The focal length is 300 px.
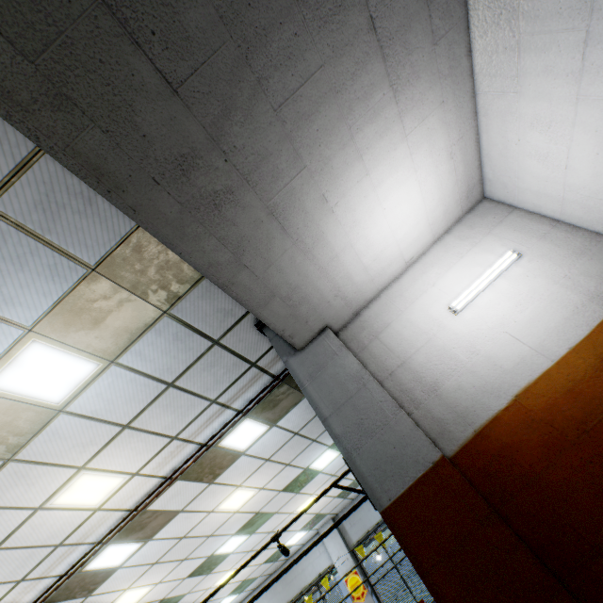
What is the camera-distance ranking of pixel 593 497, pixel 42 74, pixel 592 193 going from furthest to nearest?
pixel 592 193 → pixel 593 497 → pixel 42 74

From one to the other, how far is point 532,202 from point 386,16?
7.87 ft

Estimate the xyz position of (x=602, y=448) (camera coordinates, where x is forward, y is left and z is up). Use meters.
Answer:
(2.19, -2.18, -1.06)

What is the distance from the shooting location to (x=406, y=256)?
370 centimetres

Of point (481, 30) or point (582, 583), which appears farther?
point (481, 30)

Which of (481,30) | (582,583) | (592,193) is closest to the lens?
(582,583)

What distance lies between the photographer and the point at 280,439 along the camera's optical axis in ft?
21.7

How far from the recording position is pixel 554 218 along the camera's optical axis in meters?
3.19

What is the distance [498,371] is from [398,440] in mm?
1121

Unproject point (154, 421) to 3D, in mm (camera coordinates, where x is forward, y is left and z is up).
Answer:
(4551, 2211, -1813)

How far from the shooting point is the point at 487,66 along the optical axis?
2.59 meters

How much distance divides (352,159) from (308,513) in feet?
36.9

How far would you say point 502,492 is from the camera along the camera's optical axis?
7.64ft

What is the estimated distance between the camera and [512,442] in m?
2.45

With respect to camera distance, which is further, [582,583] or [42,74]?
[582,583]

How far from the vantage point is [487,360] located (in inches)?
112

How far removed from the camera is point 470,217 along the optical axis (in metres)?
3.75

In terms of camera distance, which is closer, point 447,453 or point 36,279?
point 447,453

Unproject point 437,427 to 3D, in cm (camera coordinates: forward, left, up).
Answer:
(277, -125, -116)

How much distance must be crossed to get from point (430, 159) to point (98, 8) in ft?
9.11

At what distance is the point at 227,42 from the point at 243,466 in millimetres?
6993

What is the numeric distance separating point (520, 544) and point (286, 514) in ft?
29.7

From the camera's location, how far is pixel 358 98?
236cm
